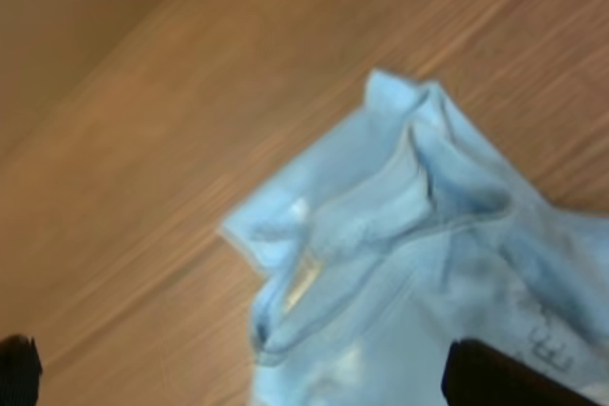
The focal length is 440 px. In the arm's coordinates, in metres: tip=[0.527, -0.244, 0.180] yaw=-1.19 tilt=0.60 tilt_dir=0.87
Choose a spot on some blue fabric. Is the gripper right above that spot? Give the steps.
Blue fabric: pixel (414, 252)
Going straight down, the gripper lands at: (333, 283)
Error right in the picture ≈ 0.047 m
Error up in the picture ≈ 0.020 m
Picture right, in the arm's axes = (cos(yaw), sin(yaw)) = (cos(-1.19), sin(-1.19)) = (0.372, -0.928)
Picture up, in the arm's axes = (-sin(yaw), cos(yaw)) = (0.928, 0.372)
Move = error right × picture right + error up × picture up = 0.047 × (0.372, -0.928) + 0.020 × (0.928, 0.372) = (0.036, -0.036) m
Target = tip + move = (0.527, -0.244) + (0.036, -0.036) = (0.563, -0.280) m
Distance to move = √(0.036² + (-0.036)²) = 0.051 m
Lined up (within 0.02 m)? 0.051 ≥ 0.02, so no
